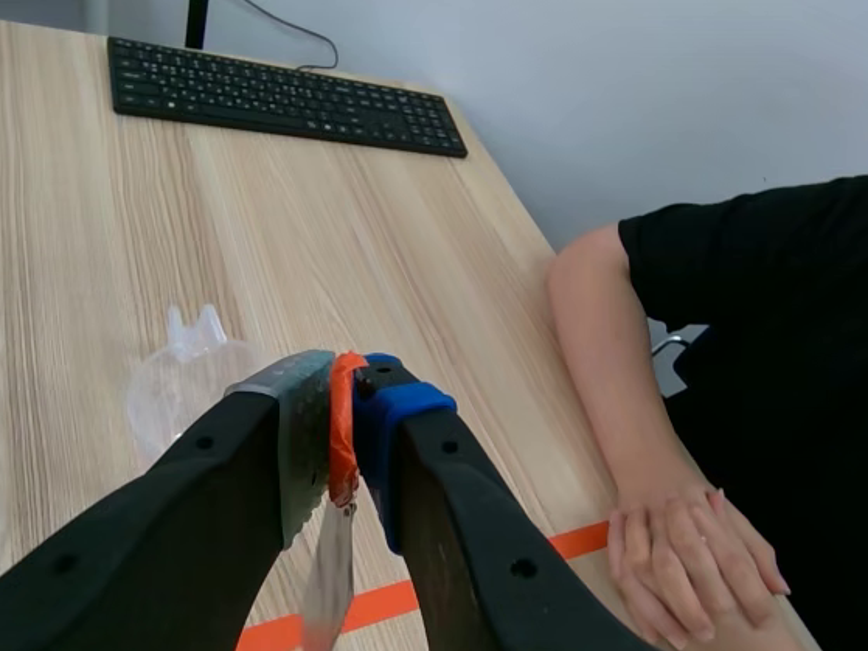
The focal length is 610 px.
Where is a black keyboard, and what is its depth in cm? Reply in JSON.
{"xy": [157, 81], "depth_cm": 62.9}
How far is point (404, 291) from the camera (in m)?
0.589
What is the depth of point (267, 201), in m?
0.598
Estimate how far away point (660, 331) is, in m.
0.861
